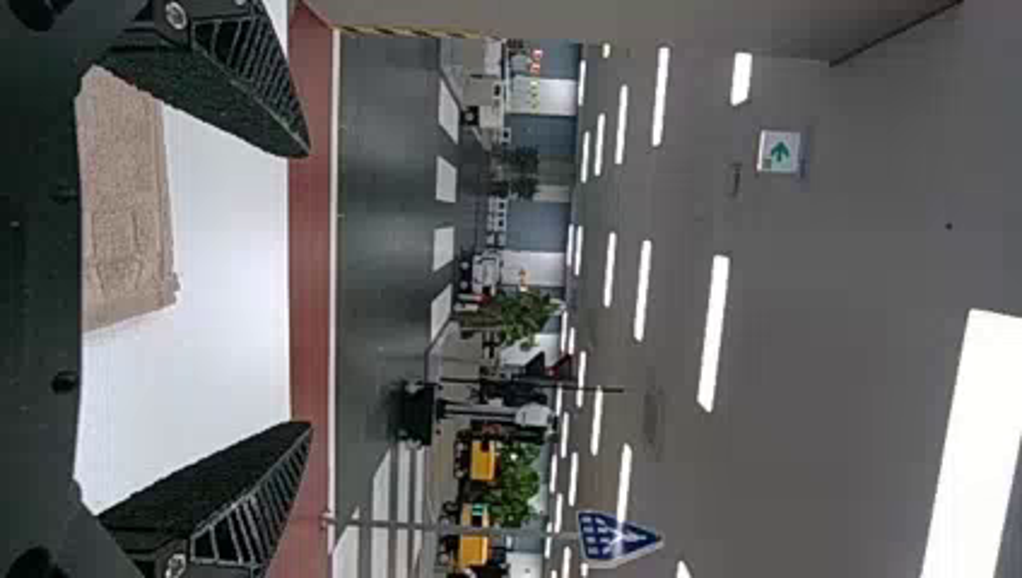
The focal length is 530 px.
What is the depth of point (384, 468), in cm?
454.8
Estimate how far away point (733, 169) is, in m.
3.957
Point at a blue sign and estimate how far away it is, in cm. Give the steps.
Location: (615, 543)
Opposite edges: (579, 539), (661, 539)
Size in pixels = 661 - 579 = 82 px
True size: about 48.2 cm
Distance from the camera = focal length * true size / size in pixels = 530 * 48.2 / 82 = 311.5 cm
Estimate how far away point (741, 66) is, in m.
3.937
